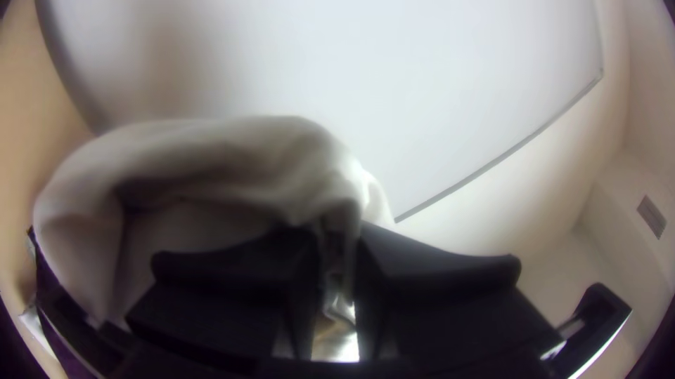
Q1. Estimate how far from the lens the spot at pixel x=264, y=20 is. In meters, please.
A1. Approx. 0.321 metres.

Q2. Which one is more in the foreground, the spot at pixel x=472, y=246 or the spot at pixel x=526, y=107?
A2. The spot at pixel x=526, y=107.

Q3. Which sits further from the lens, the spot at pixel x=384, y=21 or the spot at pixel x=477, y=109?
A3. The spot at pixel x=477, y=109.

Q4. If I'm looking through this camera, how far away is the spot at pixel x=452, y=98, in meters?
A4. Approx. 0.426 metres.

